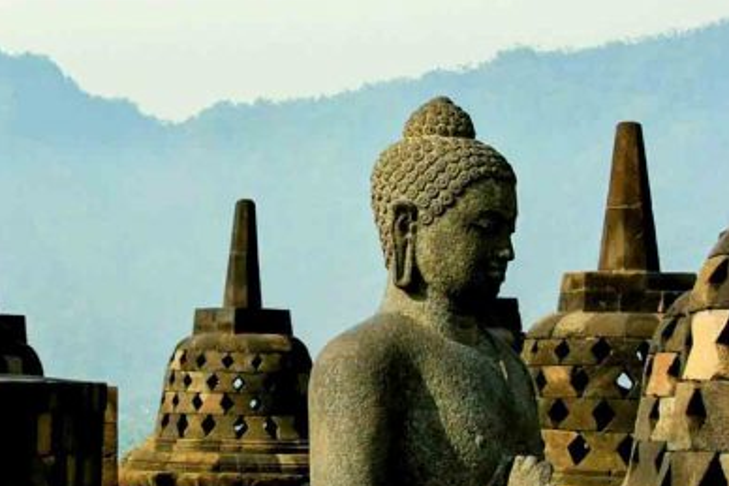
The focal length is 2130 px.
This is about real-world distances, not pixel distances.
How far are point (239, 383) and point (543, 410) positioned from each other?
5350 mm

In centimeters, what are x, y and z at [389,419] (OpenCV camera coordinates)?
(5, 36, 433)

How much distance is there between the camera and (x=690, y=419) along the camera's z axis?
7585 mm

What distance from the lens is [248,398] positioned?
65.4 feet

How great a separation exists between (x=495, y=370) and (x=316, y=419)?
1.37 ft

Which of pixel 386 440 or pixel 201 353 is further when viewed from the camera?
pixel 201 353

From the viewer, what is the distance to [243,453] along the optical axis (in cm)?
1948

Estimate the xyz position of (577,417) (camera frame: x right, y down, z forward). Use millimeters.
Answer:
(1503, 1234, 15134)

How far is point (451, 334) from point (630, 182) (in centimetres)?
1145

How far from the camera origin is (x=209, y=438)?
1975cm

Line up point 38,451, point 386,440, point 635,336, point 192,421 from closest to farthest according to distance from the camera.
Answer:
point 386,440 < point 38,451 < point 635,336 < point 192,421

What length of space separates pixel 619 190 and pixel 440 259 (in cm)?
1150

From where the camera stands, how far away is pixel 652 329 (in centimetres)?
1522

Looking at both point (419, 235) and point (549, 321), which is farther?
point (549, 321)

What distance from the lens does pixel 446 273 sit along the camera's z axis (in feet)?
14.9

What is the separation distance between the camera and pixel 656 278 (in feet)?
51.4

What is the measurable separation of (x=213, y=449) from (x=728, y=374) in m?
12.5

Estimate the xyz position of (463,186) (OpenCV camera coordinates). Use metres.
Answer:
(0.21, -0.12, 4.53)

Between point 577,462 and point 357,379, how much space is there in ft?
35.8

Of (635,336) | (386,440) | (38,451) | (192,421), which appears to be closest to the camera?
(386,440)

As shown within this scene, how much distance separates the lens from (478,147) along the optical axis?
460 centimetres

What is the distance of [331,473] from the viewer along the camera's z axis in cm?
432

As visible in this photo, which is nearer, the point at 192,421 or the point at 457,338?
the point at 457,338
